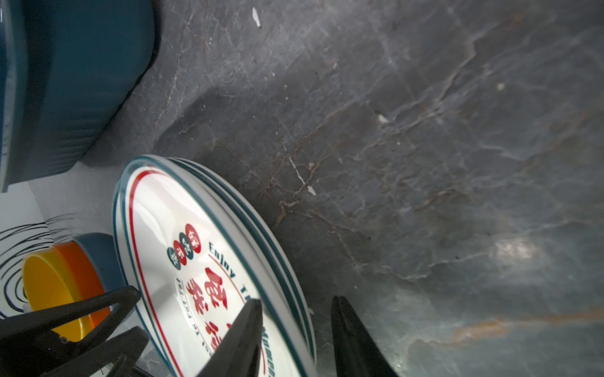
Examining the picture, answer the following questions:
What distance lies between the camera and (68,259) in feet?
0.725

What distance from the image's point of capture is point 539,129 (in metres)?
0.068

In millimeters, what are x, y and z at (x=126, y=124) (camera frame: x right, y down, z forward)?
(-165, -58, 206)

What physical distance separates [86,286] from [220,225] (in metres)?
0.235

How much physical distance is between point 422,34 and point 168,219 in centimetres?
17.4

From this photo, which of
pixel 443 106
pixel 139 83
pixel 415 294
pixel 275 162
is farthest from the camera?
pixel 139 83

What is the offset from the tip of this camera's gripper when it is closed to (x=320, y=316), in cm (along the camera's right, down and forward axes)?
(1.7, 2.7, 4.1)

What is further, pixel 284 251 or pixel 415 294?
pixel 284 251

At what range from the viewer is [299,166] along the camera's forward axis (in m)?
0.117

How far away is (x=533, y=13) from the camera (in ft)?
0.207

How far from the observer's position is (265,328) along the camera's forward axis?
95mm

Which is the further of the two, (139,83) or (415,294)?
(139,83)

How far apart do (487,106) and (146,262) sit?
25.4 centimetres

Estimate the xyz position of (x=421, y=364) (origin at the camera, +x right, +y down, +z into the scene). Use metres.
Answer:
(0.065, 0.085, 0.107)

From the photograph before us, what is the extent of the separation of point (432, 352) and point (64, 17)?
235 mm

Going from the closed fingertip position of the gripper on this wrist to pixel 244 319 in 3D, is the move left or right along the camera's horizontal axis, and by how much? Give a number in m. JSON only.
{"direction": "left", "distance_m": 0.018}

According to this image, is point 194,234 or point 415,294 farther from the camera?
point 194,234

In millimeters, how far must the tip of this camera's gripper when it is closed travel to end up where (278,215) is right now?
52

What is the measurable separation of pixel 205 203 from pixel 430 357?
0.426ft

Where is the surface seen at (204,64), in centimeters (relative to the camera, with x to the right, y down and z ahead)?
(-5.8, -7.4, 13.5)

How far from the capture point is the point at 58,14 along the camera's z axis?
0.327ft

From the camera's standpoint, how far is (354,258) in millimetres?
113

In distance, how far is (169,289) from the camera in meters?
0.194

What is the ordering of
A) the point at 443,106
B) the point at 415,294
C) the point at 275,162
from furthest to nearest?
the point at 275,162 > the point at 415,294 > the point at 443,106

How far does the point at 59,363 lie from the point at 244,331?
8.03 inches

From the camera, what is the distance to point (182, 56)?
144 mm

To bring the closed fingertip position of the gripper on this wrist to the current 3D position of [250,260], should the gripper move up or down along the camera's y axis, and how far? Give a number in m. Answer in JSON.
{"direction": "up", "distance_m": 0.022}
